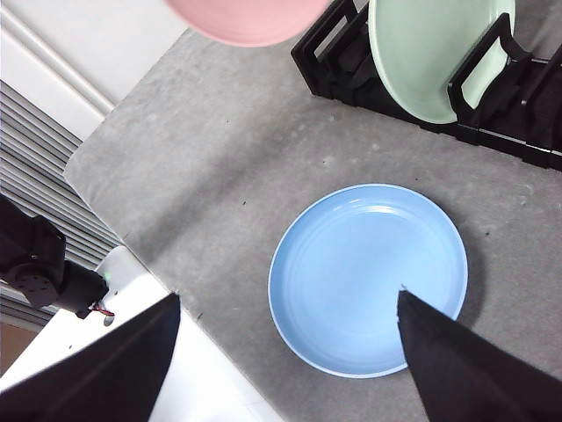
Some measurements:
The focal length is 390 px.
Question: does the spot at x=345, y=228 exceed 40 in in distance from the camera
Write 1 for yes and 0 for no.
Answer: 0

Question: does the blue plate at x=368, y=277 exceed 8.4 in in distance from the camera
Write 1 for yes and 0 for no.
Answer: 1

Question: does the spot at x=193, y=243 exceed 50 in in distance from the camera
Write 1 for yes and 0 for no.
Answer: 0

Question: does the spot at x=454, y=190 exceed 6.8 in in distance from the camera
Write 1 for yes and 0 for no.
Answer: 1

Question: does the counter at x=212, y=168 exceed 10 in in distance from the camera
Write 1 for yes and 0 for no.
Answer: 1

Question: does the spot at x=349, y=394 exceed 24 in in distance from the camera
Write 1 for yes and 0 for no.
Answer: 0

